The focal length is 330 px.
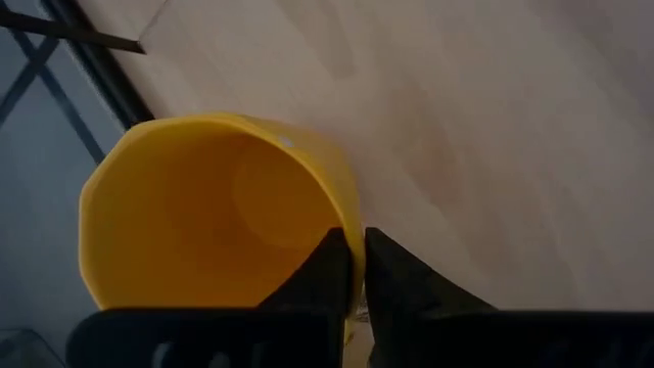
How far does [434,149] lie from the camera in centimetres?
18.2

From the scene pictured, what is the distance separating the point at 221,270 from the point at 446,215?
12.5cm

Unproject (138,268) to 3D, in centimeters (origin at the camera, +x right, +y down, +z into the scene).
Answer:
(-6.3, 2.7, 10.8)

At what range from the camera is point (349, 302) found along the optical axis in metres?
0.088

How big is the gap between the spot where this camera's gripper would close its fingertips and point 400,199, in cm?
9.2

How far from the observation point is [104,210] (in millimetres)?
97

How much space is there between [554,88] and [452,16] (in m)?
0.061

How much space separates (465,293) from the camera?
0.065m

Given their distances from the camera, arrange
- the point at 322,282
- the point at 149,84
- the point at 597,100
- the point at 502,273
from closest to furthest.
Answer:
the point at 322,282 < the point at 597,100 < the point at 502,273 < the point at 149,84

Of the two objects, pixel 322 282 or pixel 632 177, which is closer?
pixel 322 282

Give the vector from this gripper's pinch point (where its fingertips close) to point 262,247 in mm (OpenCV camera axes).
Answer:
(-41, 9, 43)

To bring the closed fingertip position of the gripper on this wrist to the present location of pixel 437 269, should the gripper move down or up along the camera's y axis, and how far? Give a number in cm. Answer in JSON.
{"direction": "down", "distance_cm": 3.0}

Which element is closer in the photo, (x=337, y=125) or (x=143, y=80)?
(x=337, y=125)

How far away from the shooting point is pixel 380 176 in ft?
0.641

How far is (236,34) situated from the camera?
202mm

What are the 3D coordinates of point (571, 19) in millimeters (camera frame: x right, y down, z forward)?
(111, -77, 151)

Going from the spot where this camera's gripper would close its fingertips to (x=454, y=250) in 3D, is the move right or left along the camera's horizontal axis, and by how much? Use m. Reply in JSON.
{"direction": "right", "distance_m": 0.062}

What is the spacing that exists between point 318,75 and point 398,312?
155 mm

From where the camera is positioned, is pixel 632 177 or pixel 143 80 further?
pixel 143 80

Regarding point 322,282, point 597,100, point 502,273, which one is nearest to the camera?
point 322,282

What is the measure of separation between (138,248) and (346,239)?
7.2 cm

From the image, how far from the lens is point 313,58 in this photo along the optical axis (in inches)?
7.52

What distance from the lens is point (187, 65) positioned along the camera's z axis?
0.717 feet

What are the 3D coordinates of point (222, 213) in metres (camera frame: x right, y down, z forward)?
(-0.047, 0.012, 0.145)

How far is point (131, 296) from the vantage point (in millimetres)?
103

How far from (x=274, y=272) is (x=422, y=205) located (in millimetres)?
95

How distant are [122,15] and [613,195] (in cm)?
34.6
